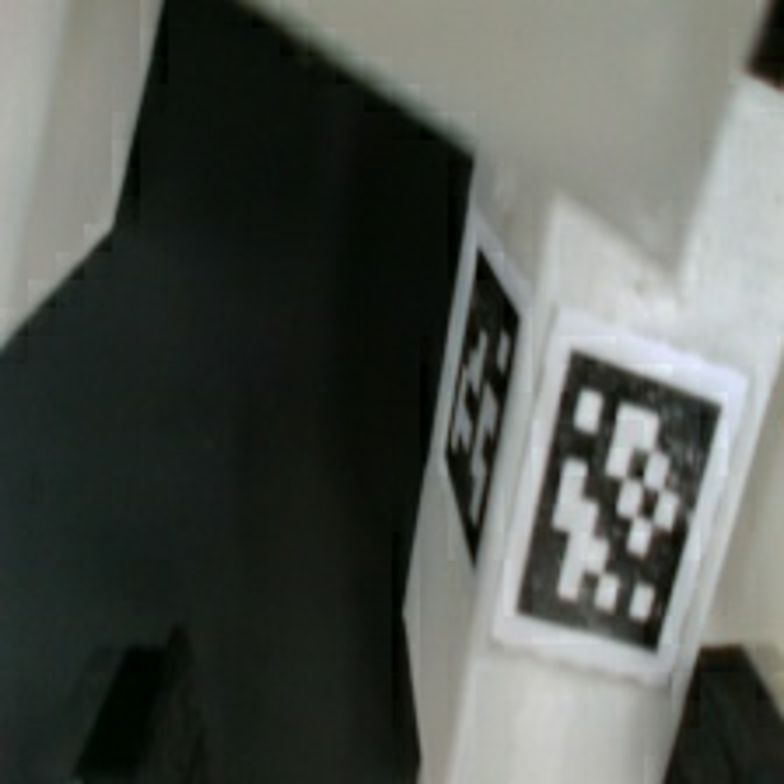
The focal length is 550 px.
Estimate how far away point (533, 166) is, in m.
0.06
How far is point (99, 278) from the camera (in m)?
0.08
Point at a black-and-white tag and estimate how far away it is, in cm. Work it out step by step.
Position in the image: (631, 435)
Edge pixels: (530, 478), (710, 519)
Size in the image = √((710 − 530)² + (519 − 478)²) = 185 px
Physical size ≈ 2.3 cm
Distance = focal length × physical size ÷ size in the image = 550 × 2.3 ÷ 185 = 6.8 cm
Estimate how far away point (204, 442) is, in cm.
9.0
